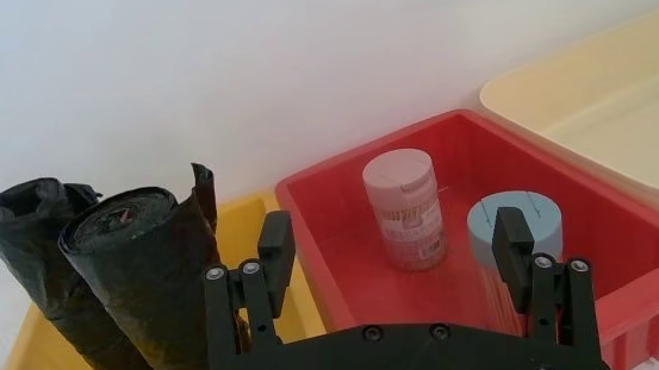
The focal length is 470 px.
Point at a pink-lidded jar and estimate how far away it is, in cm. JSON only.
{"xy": [404, 207], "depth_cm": 33.5}
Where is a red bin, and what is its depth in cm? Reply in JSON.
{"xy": [657, 295], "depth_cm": 22.3}
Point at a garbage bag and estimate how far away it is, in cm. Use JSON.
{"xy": [35, 250], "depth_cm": 22.8}
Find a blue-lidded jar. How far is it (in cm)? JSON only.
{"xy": [542, 217], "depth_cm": 26.5}
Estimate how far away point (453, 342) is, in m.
0.116
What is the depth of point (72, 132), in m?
0.314
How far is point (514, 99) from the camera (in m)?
0.474
